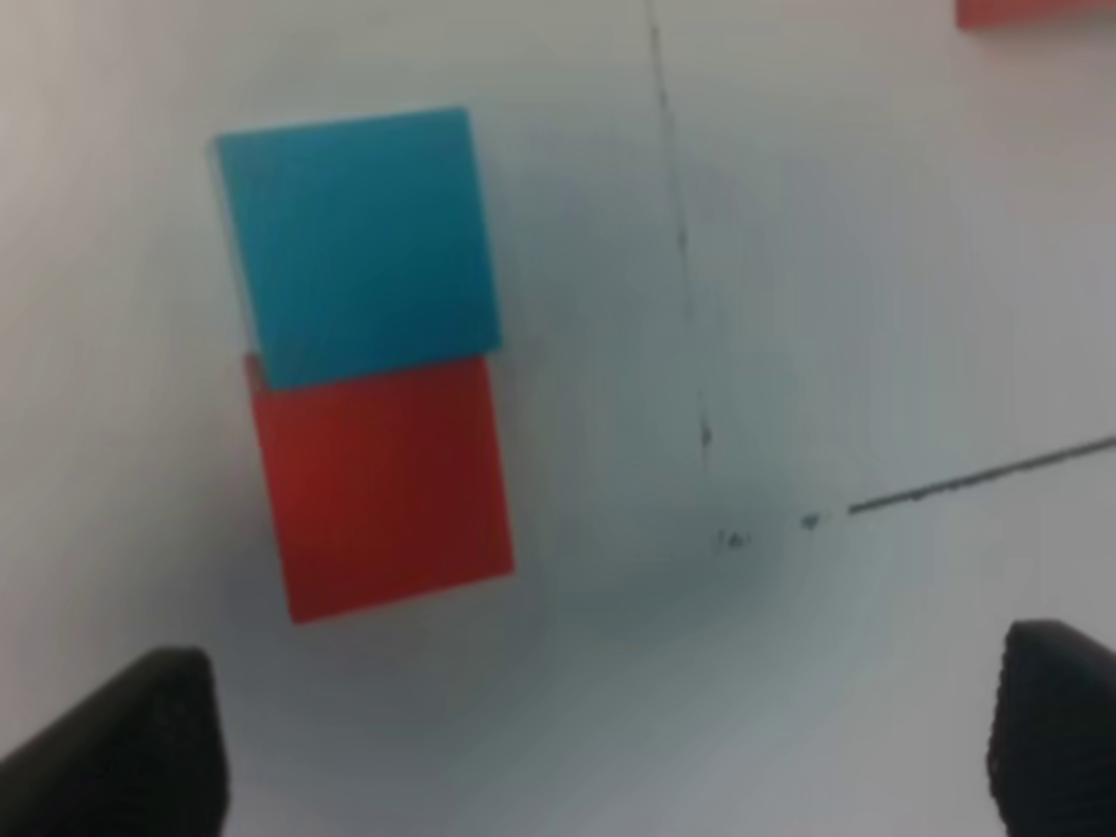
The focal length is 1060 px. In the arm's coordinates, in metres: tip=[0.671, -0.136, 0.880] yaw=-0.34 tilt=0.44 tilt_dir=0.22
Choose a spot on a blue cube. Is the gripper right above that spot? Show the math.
Blue cube: pixel (358, 217)
Spot straight below the gripper: (361, 482)
Error right in the picture ≈ -0.006 m
Error up in the picture ≈ 0.053 m
Picture right, in the arm's axes = (cos(yaw), sin(yaw)) = (cos(-0.34), sin(-0.34)) = (0.943, -0.333)
Picture up, in the arm's axes = (-sin(yaw), cos(yaw)) = (0.333, 0.943)
Move = error right × picture right + error up × picture up = -0.006 × (0.943, -0.333) + 0.053 × (0.333, 0.943) = (0.012, 0.052) m
New position = tip + move = (0.671, -0.136) + (0.012, 0.052) = (0.683, -0.084) m
Distance to move = √(0.012² + 0.052²) = 0.053 m
Lined up (within 0.02 m)? 0.053 ≥ 0.02, so no
